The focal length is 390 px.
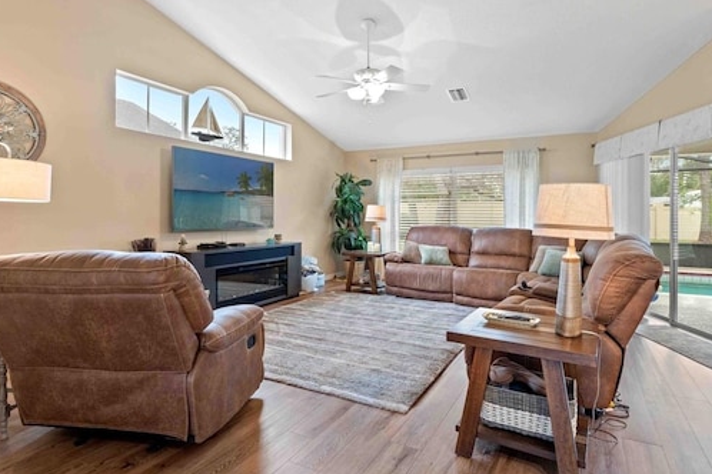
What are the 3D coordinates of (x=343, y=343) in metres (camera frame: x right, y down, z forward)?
(-0.10, 0.94, 3.47)

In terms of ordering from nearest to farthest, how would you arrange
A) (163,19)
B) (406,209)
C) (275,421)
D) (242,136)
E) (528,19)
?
(275,421)
(528,19)
(163,19)
(242,136)
(406,209)

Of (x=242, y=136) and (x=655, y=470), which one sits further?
(x=242, y=136)

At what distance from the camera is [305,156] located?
21.5 ft

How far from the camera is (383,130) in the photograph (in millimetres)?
6589

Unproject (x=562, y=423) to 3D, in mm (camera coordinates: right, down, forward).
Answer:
(875, 787, 1629)

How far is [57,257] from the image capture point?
68.5 inches

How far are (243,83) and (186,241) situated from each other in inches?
91.5

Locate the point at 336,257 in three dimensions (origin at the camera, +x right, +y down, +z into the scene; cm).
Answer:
(-35, 39, 740)

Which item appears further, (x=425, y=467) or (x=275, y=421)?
(x=275, y=421)

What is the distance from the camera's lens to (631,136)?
185 inches

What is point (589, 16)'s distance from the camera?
3448 millimetres

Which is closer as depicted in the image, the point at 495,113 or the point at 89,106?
the point at 89,106

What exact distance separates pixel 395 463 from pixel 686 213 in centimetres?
414

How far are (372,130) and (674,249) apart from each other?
4.47 meters

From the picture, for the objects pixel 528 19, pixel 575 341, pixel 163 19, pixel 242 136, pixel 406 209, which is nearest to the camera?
pixel 575 341

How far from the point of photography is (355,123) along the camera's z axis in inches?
253

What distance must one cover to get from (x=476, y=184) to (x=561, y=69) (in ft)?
8.37

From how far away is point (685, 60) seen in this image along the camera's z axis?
389 centimetres

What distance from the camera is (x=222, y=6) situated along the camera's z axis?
4.07 m

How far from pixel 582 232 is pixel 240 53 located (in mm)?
4580

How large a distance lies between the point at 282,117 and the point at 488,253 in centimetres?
369

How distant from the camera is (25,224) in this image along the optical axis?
11.0ft
